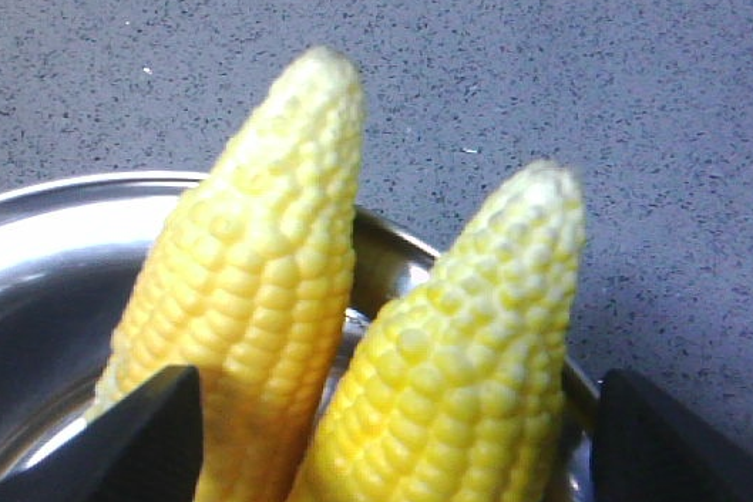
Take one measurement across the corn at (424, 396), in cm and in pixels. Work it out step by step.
Real size: about 3.8 cm
Edge pixels: (351, 364), (556, 456)
Apparent size = sqrt((556 - 351)^2 + (456 - 364)^2) = 225 px
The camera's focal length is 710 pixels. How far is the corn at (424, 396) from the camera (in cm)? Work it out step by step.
Distance from the camera = focal length * real size / apparent size = 710 * 3.8 / 225 = 12.0 cm
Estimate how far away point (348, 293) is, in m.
0.139
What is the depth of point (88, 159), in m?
0.334
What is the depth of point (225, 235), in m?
0.125
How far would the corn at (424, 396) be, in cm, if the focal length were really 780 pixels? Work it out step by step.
Distance from the camera = focal length * real size / apparent size = 780 * 3.8 / 225 = 13.2 cm
